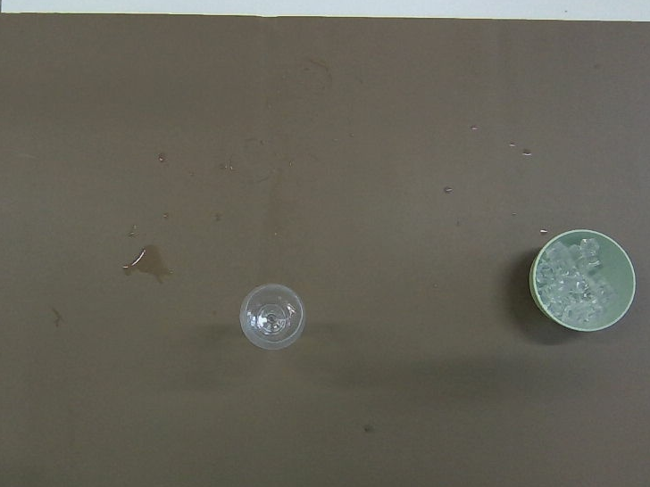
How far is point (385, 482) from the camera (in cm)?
82.3
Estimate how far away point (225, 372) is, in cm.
84.1
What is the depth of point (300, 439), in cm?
83.3
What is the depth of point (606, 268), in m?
0.835
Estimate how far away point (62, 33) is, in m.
0.893
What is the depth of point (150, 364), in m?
0.841
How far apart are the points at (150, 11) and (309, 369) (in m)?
0.568
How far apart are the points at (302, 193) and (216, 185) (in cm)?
12.3
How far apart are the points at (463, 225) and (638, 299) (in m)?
0.251
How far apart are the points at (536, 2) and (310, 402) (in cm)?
67.5
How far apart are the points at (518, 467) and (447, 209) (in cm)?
36.6
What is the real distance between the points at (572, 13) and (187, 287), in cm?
69.3
